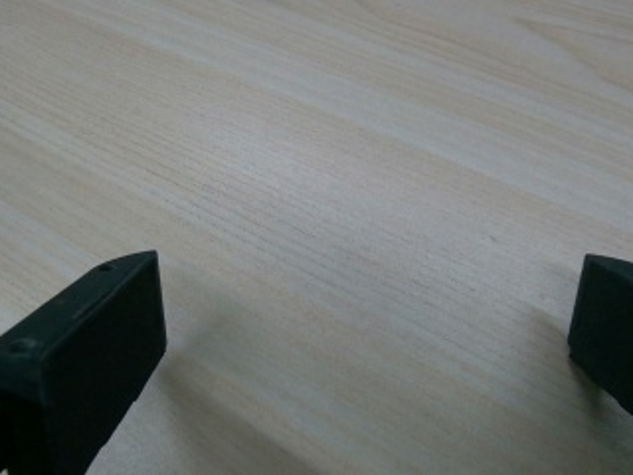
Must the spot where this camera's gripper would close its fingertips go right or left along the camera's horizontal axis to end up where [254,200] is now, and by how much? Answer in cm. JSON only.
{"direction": "left", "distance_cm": 2.9}

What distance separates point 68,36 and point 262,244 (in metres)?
0.12

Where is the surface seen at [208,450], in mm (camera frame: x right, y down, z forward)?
(-23, 46, 92)

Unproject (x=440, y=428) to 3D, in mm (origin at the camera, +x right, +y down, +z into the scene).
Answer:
(26, 41, 91)

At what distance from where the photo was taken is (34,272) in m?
0.12

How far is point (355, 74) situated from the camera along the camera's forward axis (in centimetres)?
14.1

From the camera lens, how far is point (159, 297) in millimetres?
82

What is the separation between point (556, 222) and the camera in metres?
0.11

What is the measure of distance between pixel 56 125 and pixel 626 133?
17.5 cm

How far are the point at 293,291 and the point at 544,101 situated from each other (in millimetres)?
97

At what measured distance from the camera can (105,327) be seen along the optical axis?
6.6cm

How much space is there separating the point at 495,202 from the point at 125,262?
0.301 feet

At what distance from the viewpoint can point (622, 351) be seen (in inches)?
2.80

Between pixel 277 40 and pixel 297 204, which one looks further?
pixel 277 40

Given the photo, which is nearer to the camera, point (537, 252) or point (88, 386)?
point (88, 386)

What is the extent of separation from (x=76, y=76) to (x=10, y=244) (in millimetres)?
65

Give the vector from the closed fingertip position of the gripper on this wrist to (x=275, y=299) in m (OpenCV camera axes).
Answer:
(-0.021, 0.009, -0.005)

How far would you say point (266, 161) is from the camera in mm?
127

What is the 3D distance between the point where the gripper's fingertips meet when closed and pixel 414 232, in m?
0.02

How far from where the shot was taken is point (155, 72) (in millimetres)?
148

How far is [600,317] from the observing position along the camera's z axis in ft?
0.25

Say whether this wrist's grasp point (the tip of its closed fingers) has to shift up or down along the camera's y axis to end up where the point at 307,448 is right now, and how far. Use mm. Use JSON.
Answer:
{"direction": "down", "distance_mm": 38}

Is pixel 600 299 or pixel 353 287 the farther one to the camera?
pixel 353 287

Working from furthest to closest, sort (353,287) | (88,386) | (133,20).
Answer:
1. (133,20)
2. (353,287)
3. (88,386)

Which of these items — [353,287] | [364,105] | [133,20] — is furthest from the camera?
[133,20]

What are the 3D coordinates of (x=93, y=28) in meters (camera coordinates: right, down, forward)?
(-0.083, -0.078, 0.162)

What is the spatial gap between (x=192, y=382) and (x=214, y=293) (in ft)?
0.07
